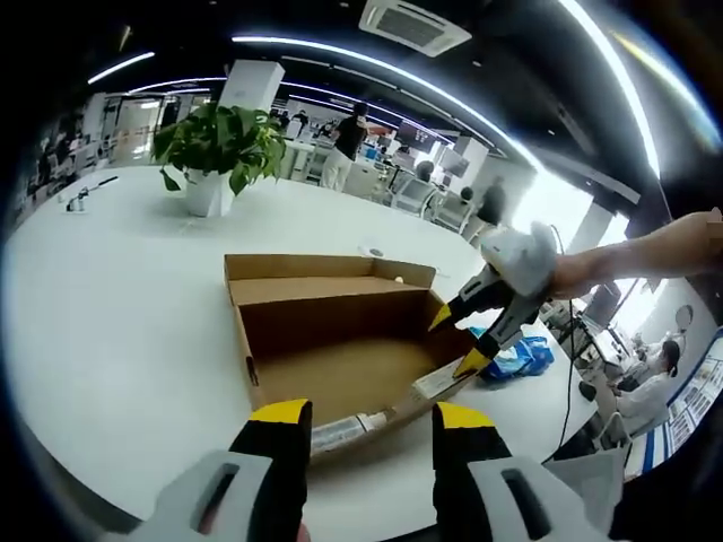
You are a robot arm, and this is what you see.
- the spot at pixel (401, 255) vs the spot at pixel (476, 107) farther: The spot at pixel (476, 107)
- camera range to the spot at pixel (549, 270): 7.8 in
- less depth (the spot at pixel (564, 293) vs the spot at pixel (185, 217)): The spot at pixel (564, 293)
- the spot at pixel (190, 154) range from camera: 12.6 in
- lens-to-spot at pixel (363, 285) distance: 14.7 in
- 3D distance between the spot at pixel (549, 270) and the spot at pixel (185, 217): 28.1 in
